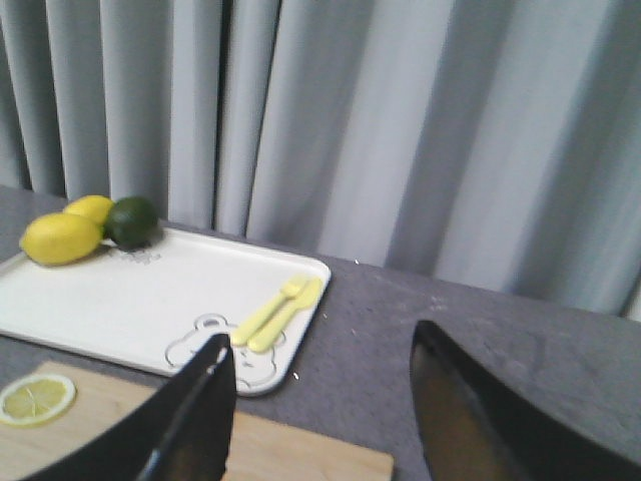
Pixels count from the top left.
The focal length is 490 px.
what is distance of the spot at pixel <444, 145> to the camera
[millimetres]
658 millimetres.
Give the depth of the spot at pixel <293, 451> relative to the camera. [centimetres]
40.0 centimetres.
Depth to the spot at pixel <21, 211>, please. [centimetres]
75.0 centimetres.
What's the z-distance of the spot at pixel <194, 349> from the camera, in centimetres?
51.7 centimetres.
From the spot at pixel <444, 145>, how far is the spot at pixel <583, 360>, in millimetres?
307 millimetres.
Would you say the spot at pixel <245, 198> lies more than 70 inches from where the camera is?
No.
